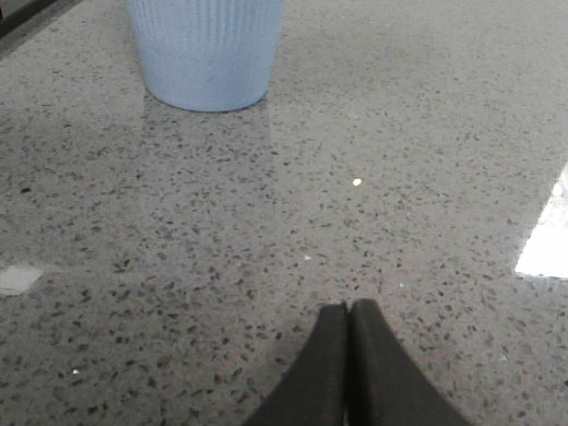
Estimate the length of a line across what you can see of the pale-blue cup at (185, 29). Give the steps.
Real size: about 5.9 cm
Edge pixels: (132, 29), (279, 29)
Size in pixels = 279 - 132 = 147 px
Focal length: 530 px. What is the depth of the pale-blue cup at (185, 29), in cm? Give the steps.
Distance = focal length * real size / size in pixels = 530 * 5.9 / 147 = 21.3 cm
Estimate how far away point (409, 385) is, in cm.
7.7
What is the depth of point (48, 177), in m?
0.185
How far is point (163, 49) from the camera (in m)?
0.218
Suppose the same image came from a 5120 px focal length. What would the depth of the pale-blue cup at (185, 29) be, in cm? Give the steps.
Distance = focal length * real size / size in pixels = 5120 * 5.9 / 147 = 205.5 cm
